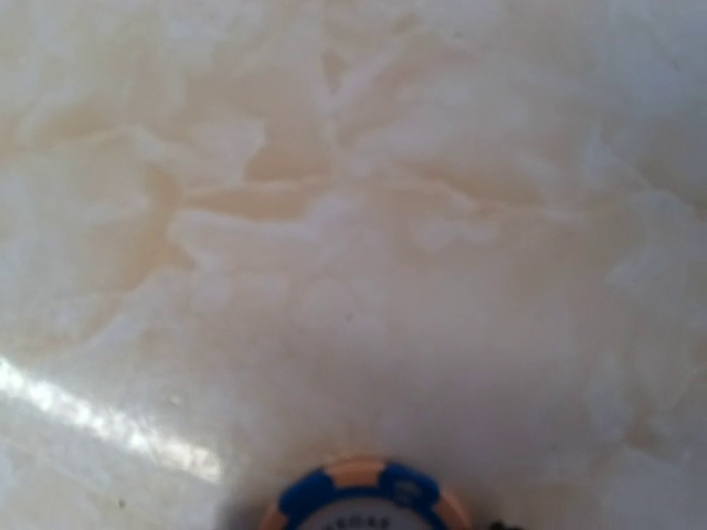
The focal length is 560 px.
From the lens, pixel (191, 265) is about 3.7 in away.
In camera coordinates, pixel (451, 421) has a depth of 3.7 in.
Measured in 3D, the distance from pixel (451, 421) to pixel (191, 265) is 2.0 in.
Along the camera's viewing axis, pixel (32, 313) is 3.8 in out.
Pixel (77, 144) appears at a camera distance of 3.7 in.
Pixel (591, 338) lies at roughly 3.6 in from the camera.
